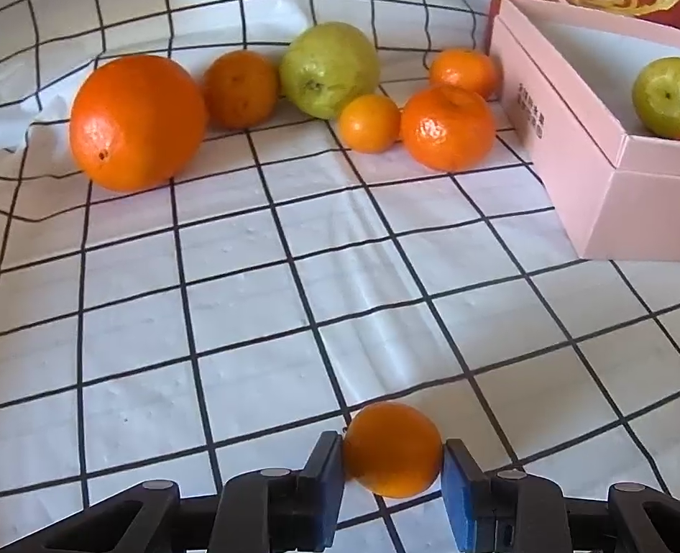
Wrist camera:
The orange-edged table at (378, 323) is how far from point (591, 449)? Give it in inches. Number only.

Not in view.

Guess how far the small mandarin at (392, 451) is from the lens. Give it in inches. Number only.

5.4

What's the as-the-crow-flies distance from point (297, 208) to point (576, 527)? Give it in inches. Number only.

8.1

